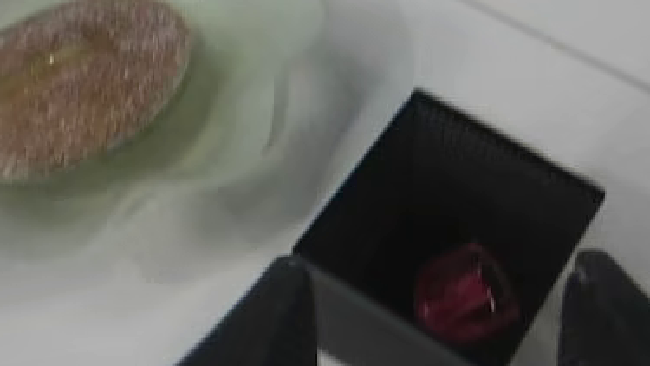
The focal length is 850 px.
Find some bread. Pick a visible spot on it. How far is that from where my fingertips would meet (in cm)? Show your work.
Where the fingertips would meet: pixel (435, 277), depth ≈ 12.1 cm
Bread: pixel (71, 80), depth ≈ 32.7 cm
Forward = object depth − fingertip depth = 32.7 − 12.1 = 20.6 cm
Right of the fingertips ≈ -14.1 cm
Down from the fingertips ≈ -3.2 cm
Total distance = √(forward² + right² + down²) = √(20.6² + (-14.1)² + (-3.2)²) = 25.2 cm
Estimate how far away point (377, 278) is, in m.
0.352
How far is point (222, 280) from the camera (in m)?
0.351
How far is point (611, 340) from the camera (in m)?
0.093
